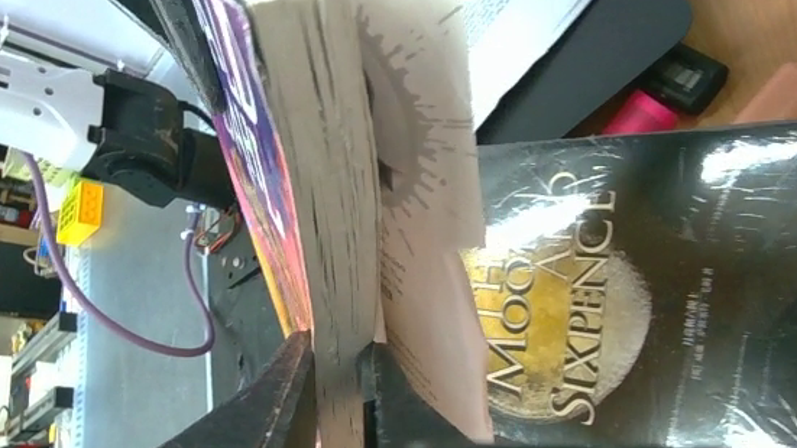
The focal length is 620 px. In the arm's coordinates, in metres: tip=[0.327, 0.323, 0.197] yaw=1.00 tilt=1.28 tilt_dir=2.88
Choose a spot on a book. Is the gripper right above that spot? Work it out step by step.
Book: pixel (695, 257)
Going straight down, the gripper lands at: (627, 389)
Error right in the picture ≈ 0.035 m
Error up in the picture ≈ 0.047 m
Picture right, in the arm's axes = (cos(yaw), sin(yaw)) = (cos(1.00), sin(1.00)) = (0.540, 0.841)
Picture up, in the arm's axes = (-sin(yaw), cos(yaw)) = (-0.841, 0.540)
Move = error right × picture right + error up × picture up = 0.035 × (0.540, 0.841) + 0.047 × (-0.841, 0.540) = (-0.021, 0.055) m
Target = tip + move = (0.327, 0.323) + (-0.021, 0.055) = (0.306, 0.378) m
Distance to move = √((-0.021)² + 0.055²) = 0.059 m
Lined up (within 0.02 m)? 0.059 ≥ 0.02, so no
